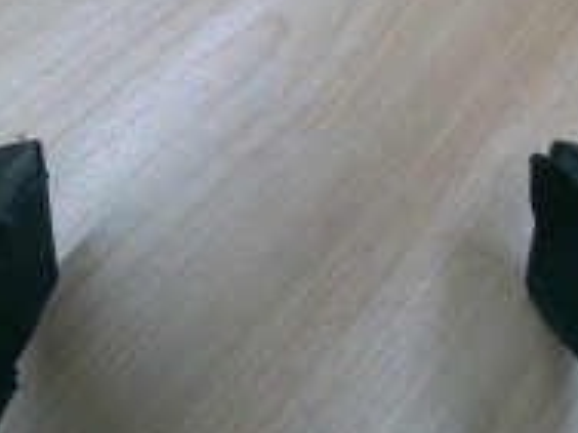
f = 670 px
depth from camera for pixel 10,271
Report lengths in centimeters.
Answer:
Its depth is about 7.6 cm.
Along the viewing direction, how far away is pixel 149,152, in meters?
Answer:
Close to 0.109 m.
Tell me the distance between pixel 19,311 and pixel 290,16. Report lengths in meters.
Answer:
Close to 0.073 m.
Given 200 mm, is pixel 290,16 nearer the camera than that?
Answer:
yes
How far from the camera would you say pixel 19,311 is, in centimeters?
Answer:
It's roughly 7.9 cm from the lens.
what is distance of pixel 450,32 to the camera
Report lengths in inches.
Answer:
4.9 in, roughly.
